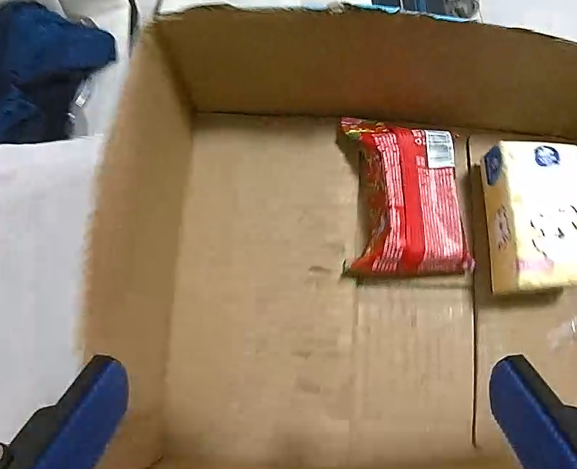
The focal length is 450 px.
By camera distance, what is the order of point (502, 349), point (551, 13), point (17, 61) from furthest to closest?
point (551, 13)
point (17, 61)
point (502, 349)

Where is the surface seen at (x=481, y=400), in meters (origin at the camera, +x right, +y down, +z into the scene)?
(0.116, 0.102, 0.241)

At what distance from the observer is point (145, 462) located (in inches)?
8.07

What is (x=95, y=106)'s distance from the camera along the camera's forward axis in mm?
652

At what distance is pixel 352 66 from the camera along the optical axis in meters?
0.233

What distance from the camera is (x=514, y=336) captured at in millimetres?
249

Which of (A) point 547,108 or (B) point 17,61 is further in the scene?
(B) point 17,61

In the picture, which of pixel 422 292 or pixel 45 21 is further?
pixel 45 21

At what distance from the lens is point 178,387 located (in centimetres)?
24.8

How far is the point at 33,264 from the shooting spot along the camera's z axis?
0.916 ft

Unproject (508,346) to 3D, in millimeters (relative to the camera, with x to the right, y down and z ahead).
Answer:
(136, 70, 248)

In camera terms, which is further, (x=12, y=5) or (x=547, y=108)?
(x=12, y=5)

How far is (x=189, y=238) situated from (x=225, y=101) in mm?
90

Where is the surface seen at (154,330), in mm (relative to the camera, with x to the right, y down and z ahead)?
(-74, 53, 235)

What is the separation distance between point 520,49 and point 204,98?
19.3cm

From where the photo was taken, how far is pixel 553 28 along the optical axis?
1.141 m

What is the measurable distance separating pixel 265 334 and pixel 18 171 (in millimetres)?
226

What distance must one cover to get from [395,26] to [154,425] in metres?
0.245

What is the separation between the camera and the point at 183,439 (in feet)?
0.784

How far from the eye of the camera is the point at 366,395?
245mm

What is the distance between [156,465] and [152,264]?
4.41 inches

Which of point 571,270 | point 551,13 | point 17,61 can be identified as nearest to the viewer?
point 571,270

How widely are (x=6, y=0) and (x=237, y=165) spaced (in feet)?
2.304
